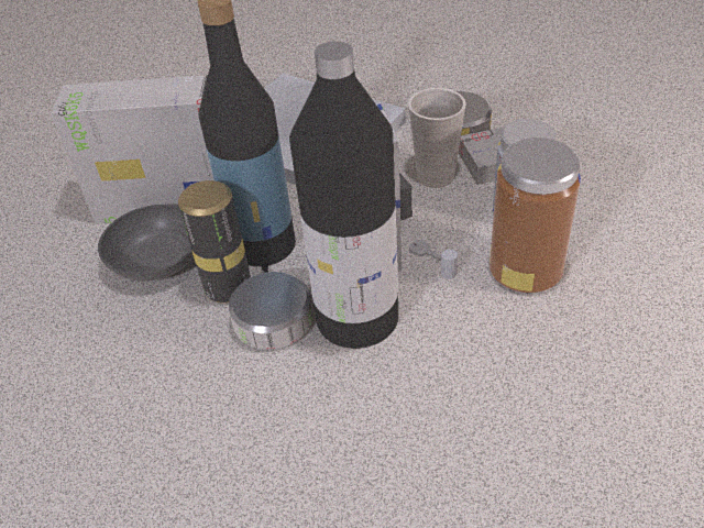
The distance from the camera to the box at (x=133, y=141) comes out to 86 centimetres.
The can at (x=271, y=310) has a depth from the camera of 77 centimetres.
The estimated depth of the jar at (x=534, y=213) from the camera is 73 centimetres.
